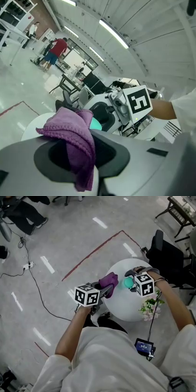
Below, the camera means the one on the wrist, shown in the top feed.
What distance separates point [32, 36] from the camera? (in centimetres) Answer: Estimated at 194.1 cm.
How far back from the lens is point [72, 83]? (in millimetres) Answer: It's 1627 mm away.
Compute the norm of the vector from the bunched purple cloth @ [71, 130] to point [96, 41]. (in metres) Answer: Straight line: 4.559 m.
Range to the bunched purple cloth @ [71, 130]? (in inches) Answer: It's about 2.8 in away.
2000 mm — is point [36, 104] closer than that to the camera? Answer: Yes
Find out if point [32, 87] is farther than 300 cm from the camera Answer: No
